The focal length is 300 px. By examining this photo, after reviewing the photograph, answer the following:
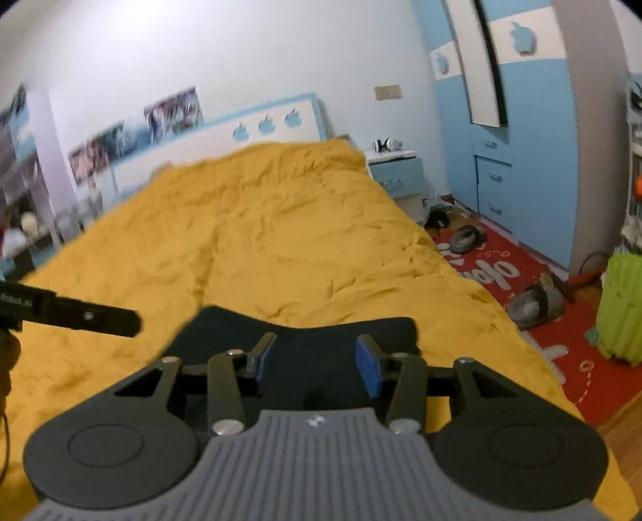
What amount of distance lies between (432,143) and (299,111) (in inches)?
36.70

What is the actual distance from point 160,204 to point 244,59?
1113mm

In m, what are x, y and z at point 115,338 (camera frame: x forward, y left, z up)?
(0.387, 0.313, -0.107)

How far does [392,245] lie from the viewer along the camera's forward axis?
46.9 cm

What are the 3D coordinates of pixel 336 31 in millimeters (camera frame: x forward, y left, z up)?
(1518, -123, 1536)

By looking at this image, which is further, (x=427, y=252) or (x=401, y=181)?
(x=401, y=181)

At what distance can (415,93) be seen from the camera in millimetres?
1718

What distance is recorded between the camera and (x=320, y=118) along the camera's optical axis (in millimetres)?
1736

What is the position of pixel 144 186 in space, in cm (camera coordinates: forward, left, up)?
(161.7, 107.3, 51.4)

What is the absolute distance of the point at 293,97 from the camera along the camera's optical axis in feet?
5.638

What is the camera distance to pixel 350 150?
1.281 meters

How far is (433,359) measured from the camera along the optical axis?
225mm

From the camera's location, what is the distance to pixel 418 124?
1818mm

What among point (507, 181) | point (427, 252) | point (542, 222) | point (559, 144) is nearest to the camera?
point (427, 252)

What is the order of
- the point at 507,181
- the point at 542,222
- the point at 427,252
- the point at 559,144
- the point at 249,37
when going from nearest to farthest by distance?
1. the point at 427,252
2. the point at 559,144
3. the point at 542,222
4. the point at 507,181
5. the point at 249,37

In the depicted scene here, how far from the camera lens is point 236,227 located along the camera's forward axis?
2.487 feet

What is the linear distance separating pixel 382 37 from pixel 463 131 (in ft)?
2.715

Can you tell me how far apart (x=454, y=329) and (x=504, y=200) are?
143.9 centimetres

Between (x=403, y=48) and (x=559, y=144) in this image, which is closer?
(x=559, y=144)

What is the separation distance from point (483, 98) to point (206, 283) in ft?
4.817

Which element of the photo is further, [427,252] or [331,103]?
[331,103]

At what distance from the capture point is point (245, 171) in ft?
4.331

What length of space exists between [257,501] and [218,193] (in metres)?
1.322
